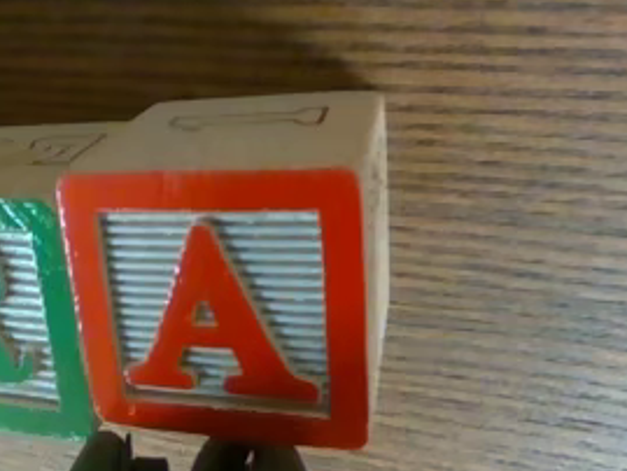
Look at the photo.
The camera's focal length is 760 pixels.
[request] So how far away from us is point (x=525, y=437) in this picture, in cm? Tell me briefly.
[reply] Point (x=525, y=437) appears at a camera distance of 11.2 centimetres.
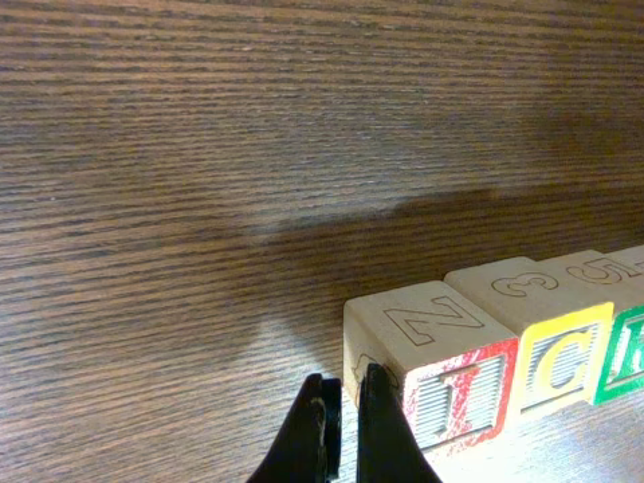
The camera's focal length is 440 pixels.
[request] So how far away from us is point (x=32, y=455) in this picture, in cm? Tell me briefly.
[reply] Point (x=32, y=455) appears at a camera distance of 9.7 centimetres.
